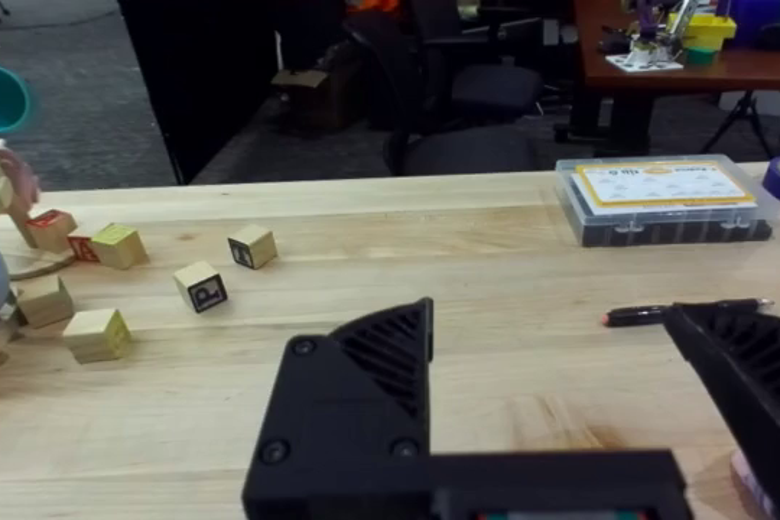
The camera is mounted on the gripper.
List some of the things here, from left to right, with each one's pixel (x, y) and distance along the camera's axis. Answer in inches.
- wooden letter block: [42, 302]; 16.6 in
- wooden letter block: [49, 231]; 19.3 in
- wooden letter block: [80, 240]; 19.3 in
- wooden letter block: [91, 335]; 15.1 in
- wooden letter block: [119, 246]; 18.7 in
- wooden letter block: [200, 285]; 16.9 in
- wooden letter block: [253, 246]; 18.6 in
- cardboard box: [334, 98]; 102.0 in
- black office chair: [462, 70]; 75.7 in
- black office chair: [478, 149]; 57.2 in
- black pen: [646, 315]; 16.2 in
- yellow plastic bin: [707, 31]; 57.0 in
- black tripod: [746, 109]; 92.1 in

